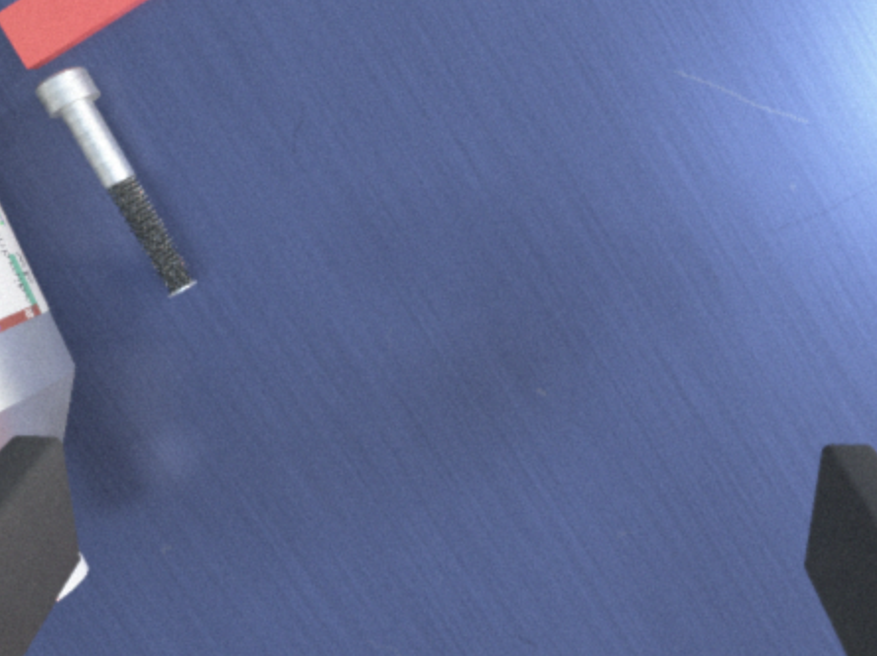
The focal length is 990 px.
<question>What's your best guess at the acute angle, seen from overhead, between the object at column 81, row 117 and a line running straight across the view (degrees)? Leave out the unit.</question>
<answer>61</answer>
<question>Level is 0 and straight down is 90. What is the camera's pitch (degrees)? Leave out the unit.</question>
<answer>73</answer>
